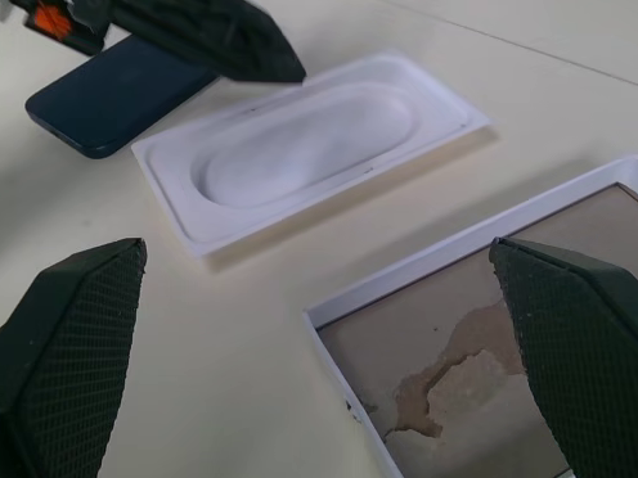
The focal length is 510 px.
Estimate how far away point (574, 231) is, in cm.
20.5
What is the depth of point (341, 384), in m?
0.176
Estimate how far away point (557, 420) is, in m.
0.080
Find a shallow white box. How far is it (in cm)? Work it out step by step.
Location: (237, 170)
Endpoints: (162, 202), (432, 78)
Size in pixels = sqrt((432 - 162)^2 + (202 - 78)^2) = 297 px
Physical size: about 16.0 cm
Depth = focal length * physical size / size in pixels = 510 * 16.0 / 297 = 27.5 cm
